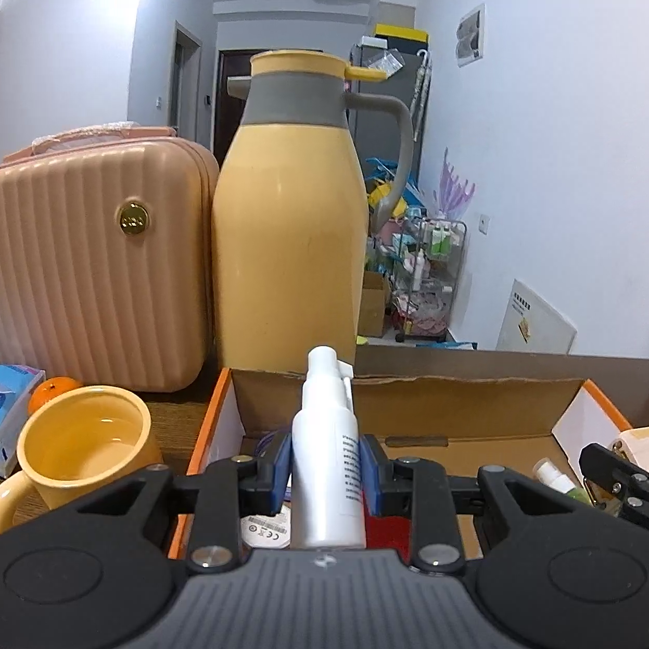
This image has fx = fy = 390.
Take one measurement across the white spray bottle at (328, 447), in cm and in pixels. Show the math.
Actual span ≈ 2.5 cm
Edges: (292, 447), (359, 447)
Span in the image = 359 - 292 = 67 px
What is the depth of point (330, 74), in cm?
25.0
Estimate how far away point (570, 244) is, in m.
1.015
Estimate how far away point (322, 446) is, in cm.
13.6
